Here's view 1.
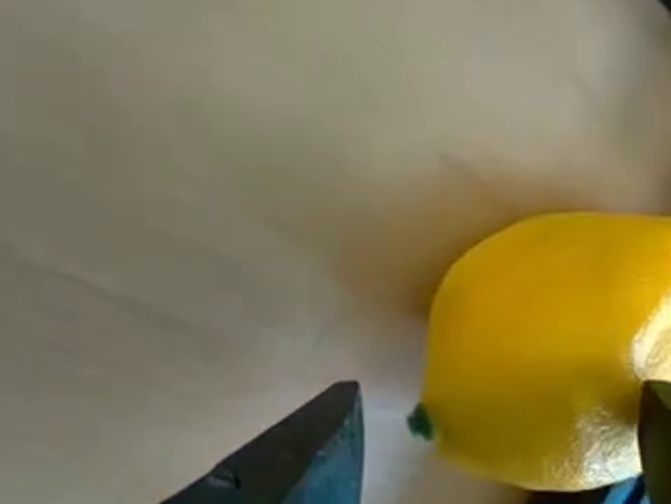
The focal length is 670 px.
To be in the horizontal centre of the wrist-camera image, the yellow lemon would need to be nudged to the left.
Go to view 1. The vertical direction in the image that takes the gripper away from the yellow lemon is down.
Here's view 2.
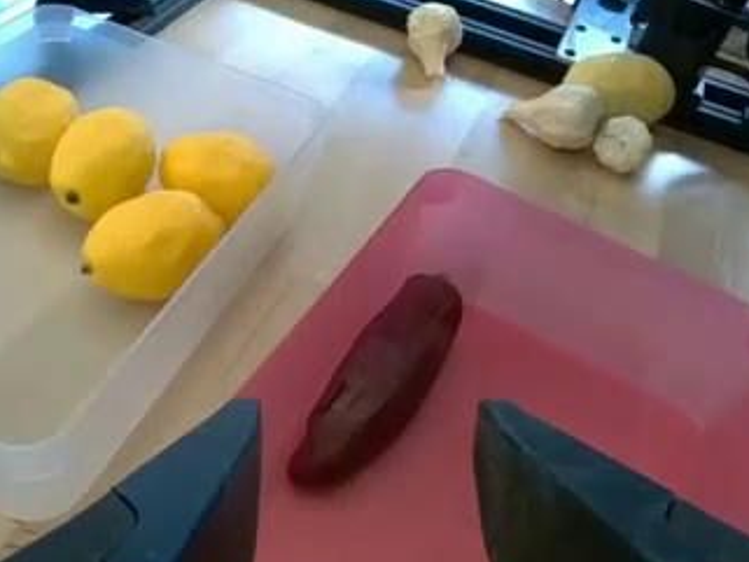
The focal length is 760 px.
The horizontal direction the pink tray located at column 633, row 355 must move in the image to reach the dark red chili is left.
